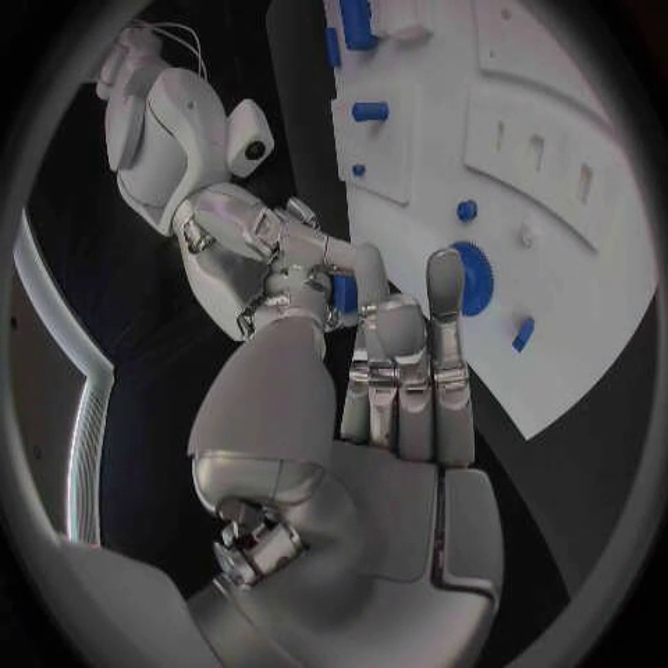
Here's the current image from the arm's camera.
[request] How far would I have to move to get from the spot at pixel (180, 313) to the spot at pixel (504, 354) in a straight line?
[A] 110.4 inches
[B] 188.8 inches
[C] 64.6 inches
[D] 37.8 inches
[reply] [C]
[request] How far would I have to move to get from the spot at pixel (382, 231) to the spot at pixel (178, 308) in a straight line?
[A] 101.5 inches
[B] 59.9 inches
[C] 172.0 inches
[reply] [B]
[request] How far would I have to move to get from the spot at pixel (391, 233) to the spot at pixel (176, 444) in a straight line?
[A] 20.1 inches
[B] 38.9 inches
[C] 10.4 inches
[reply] [B]
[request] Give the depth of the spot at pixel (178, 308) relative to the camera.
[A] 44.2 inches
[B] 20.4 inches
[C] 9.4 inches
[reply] [A]
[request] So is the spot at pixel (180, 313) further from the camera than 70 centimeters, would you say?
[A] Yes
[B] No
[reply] [A]
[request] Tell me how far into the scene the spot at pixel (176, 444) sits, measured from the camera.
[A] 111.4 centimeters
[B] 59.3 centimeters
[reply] [B]
